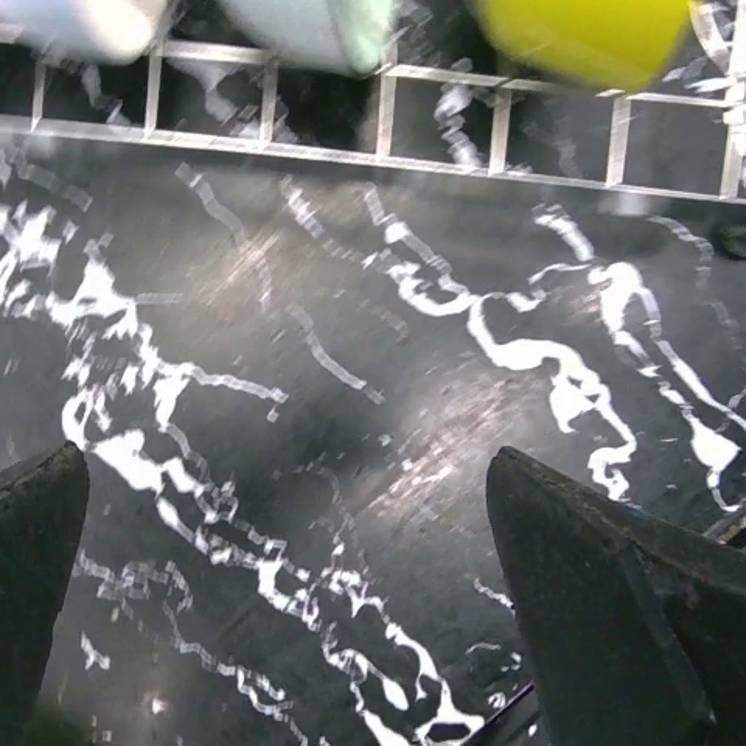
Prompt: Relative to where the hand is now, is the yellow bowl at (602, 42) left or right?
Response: right

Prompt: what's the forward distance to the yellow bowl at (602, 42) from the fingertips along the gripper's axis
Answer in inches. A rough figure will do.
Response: 4

